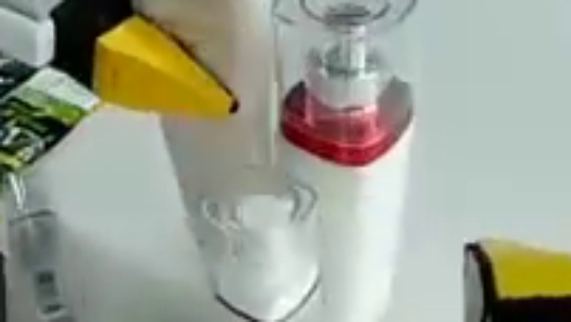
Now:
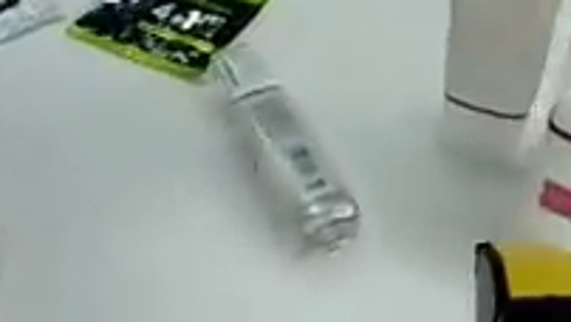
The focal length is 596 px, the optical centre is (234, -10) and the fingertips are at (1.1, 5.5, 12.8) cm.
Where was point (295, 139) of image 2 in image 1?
[46, 265]
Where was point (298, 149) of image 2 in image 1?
[45, 274]
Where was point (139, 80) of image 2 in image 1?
out of view
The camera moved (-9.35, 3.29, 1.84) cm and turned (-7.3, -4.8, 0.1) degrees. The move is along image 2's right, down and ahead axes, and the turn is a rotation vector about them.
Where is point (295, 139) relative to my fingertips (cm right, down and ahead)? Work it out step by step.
Same point in image 1: (46, 265)
Lens distortion: too large to triangulate
Estimated depth ≈ 25.2 cm
Right of the camera ≈ 2.7 cm
Down from the camera ≈ 6.5 cm
From the fingertips = (right, down, depth) - fingertips = (2.7, 6.5, 25.2) - (1.1, 5.5, 12.8) = (1.6, 1.0, 12.4) cm
Would closing now pinch that exact spot? no
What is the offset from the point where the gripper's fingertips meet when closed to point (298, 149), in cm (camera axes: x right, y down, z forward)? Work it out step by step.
Same point in image 1: (45, 274)
Lens distortion: too large to triangulate
Estimated depth ≈ 24.7 cm
Right of the camera ≈ 2.7 cm
Down from the camera ≈ 6.8 cm
From the fingertips = (right, down, depth) - fingertips = (2.7, 6.8, 24.7) - (1.1, 5.5, 12.8) = (1.6, 1.3, 11.9) cm
Would closing now pinch that exact spot? no
